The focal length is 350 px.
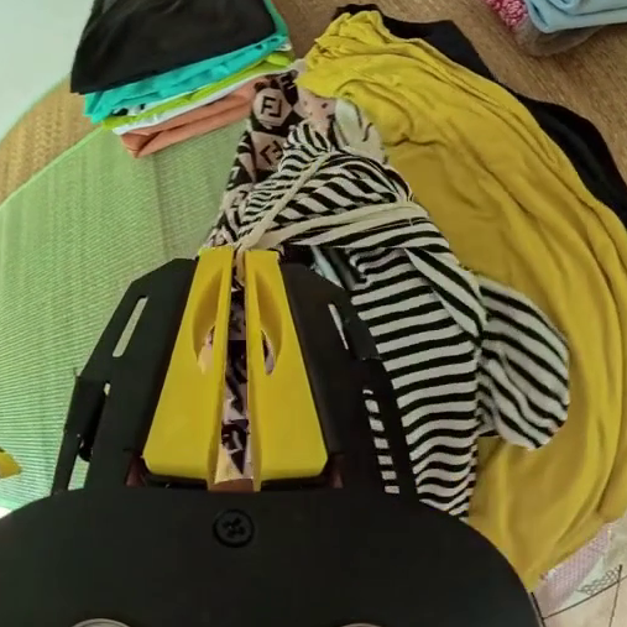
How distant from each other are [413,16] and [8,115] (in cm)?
97.6

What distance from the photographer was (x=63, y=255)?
18.90 inches

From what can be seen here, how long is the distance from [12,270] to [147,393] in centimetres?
73.1

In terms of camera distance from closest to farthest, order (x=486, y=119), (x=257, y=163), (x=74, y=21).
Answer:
(x=486, y=119) → (x=257, y=163) → (x=74, y=21)

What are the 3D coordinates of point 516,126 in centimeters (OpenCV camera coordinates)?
(15.3, -12.3, 20.9)

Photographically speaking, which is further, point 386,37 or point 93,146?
point 93,146

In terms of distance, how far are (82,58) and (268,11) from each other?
242 millimetres

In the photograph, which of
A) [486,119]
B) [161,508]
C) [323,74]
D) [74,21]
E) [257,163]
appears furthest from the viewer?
[74,21]

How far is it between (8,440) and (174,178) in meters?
0.592

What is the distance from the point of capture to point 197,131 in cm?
41.7

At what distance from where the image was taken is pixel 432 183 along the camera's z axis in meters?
0.235

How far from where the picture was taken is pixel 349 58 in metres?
0.255

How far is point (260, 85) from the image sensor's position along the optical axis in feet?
1.013

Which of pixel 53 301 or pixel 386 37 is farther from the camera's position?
pixel 53 301

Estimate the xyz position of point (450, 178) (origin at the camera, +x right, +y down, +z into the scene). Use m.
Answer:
(0.100, -0.090, 0.227)

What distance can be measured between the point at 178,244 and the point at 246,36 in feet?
0.878

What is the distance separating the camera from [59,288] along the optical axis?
0.473 metres

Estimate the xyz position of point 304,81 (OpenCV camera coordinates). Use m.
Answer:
(0.002, -0.220, 0.287)

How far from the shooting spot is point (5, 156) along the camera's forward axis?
0.591 m

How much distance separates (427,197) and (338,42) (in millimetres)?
170

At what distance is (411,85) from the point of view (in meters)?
0.238

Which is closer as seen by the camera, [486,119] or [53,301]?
[486,119]

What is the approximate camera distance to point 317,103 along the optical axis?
303mm
